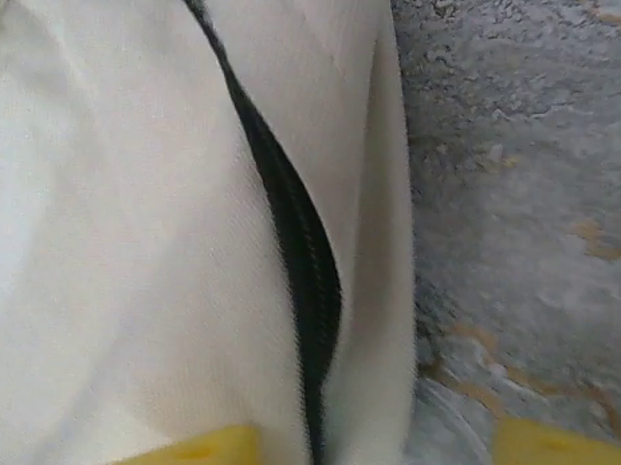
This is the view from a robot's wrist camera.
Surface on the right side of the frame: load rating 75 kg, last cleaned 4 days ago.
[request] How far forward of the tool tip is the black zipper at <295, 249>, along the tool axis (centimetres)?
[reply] Approximately 1.4 centimeters
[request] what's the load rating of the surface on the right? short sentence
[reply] The surface on the right is rated for 75 kg.
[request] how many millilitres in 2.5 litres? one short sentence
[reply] There are 2500 millilitres in 2.5 litres.
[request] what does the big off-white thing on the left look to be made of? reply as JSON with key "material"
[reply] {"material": "fabric"}
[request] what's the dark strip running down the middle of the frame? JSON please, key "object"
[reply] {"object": "zipper"}
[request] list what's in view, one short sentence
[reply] I can see an off-white cloth item with a dark zipper, a grey mottled surface with tan veins, and two yellow gripper tips.
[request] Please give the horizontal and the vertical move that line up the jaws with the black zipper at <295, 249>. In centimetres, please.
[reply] 1.4 centimeters left, then 3.2 centimeters up
